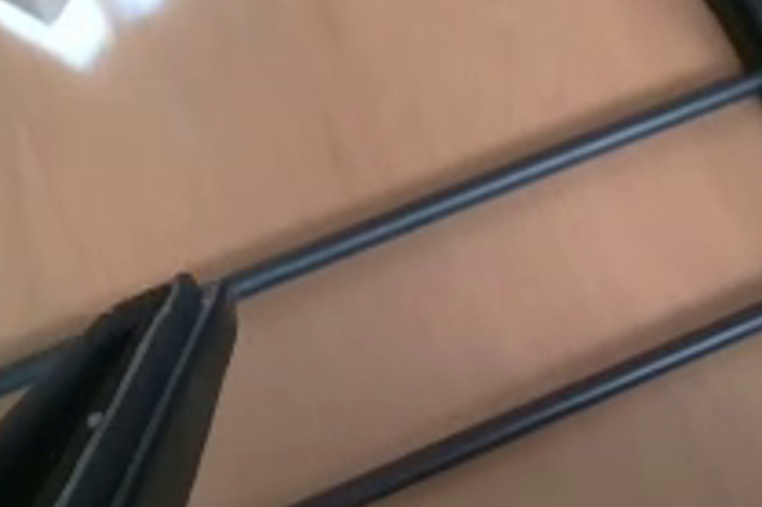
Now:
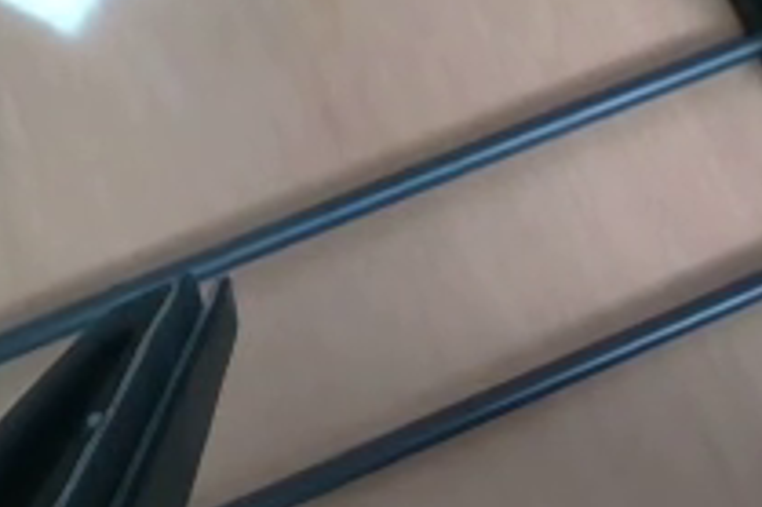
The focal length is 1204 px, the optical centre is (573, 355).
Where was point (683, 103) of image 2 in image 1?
[683, 139]
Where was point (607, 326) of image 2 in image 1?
[608, 356]
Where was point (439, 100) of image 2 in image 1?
[444, 136]
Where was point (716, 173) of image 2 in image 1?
[715, 207]
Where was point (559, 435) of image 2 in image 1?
[561, 464]
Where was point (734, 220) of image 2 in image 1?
[733, 253]
